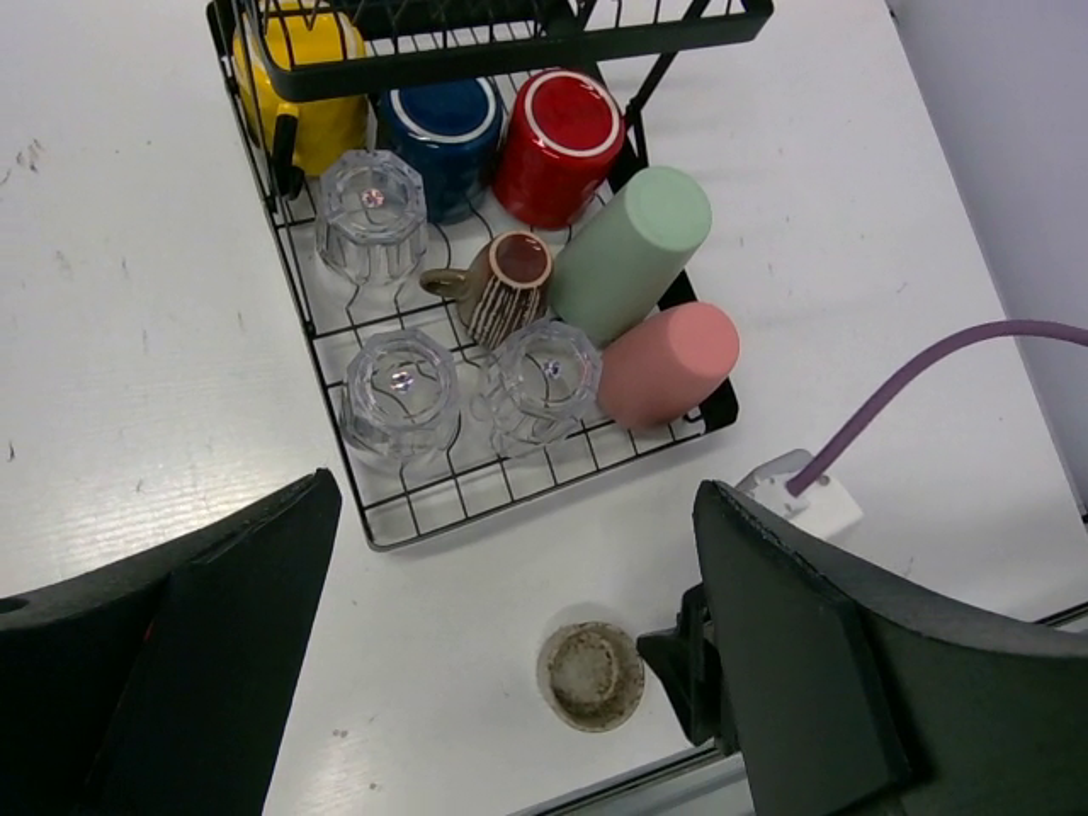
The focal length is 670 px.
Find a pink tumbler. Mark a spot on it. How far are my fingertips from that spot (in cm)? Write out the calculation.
Where the fingertips would meet: at (515, 491), depth ≈ 14.9 cm
Pink tumbler: at (677, 356), depth ≈ 42.3 cm
Ahead = object depth - fingertip depth = 42.3 - 14.9 = 27.4 cm
Right of the fingertips ≈ 9.2 cm
Down from the fingertips ≈ -5.3 cm
Distance = √(ahead² + right² + down²) = √(27.4² + 9.2² + (-5.3)²) = 29.4 cm
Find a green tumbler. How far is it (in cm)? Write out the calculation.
Position in the image: (617, 267)
Edge pixels: (593, 218), (667, 285)
Size in pixels = √((667 - 593)² + (285 - 218)²) = 100 px
Physical size ≈ 6.8 cm
Depth = focal length · physical size / size in pixels = 670 · 6.8 / 100 = 45.6 cm
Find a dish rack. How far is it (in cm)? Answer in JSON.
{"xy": [587, 38], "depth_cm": 31.8}
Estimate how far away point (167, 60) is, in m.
0.518
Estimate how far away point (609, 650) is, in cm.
49.1
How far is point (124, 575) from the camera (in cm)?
8.8
